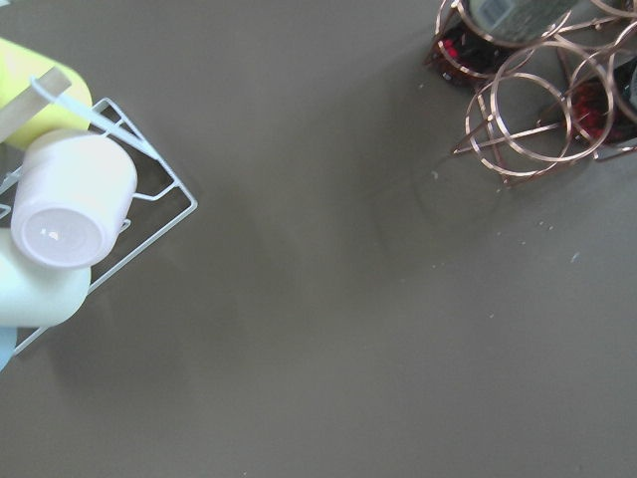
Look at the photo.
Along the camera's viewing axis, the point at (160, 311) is 0.431 m out.
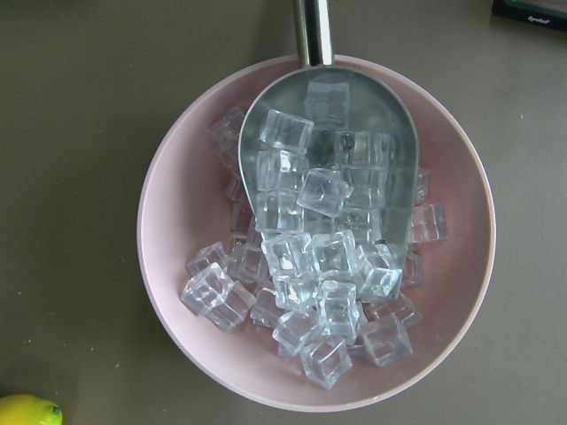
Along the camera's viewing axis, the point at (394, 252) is 0.230 m out.
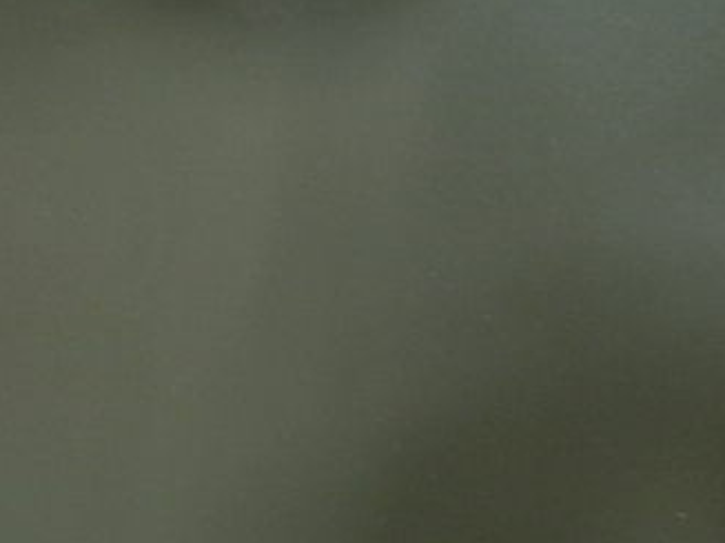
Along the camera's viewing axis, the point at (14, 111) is 0.353 m out.
